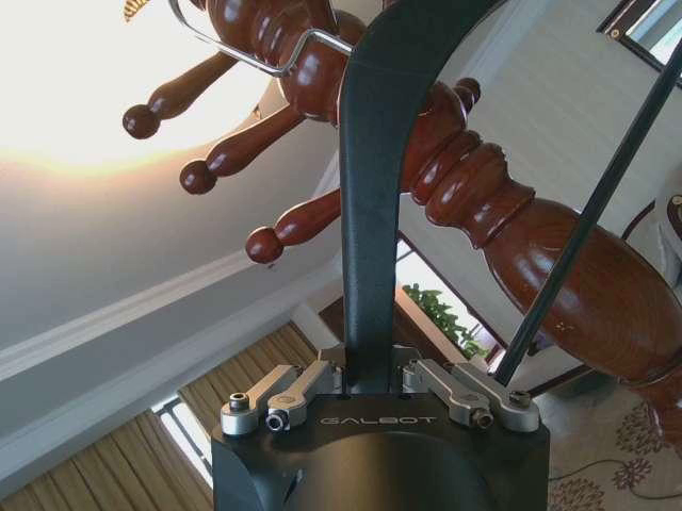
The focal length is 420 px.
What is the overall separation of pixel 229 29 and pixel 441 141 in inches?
7.55

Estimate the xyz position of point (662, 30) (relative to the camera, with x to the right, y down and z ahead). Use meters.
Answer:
(1.767, -1.288, 2.343)

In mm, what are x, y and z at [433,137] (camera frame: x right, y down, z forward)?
(57, -80, 273)

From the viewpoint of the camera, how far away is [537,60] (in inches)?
104.45

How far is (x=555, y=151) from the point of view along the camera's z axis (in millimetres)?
2778

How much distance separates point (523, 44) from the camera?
2.666m

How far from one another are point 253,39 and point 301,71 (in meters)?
0.060

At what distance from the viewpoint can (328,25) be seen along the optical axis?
0.276 meters

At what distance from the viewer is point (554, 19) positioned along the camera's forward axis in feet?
8.305

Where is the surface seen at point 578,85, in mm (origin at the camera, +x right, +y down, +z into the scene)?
(1431, -1078, 2572)

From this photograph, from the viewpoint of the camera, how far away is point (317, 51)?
0.287m

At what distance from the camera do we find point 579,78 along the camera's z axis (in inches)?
100.47

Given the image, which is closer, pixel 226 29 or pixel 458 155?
pixel 458 155

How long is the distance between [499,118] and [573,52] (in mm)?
569

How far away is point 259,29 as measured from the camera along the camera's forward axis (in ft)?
1.027

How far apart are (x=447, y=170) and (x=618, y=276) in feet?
0.388

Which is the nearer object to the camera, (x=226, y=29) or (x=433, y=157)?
(x=433, y=157)

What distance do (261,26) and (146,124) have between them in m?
0.121

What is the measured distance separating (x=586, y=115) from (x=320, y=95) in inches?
112.92

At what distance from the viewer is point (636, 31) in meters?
2.359
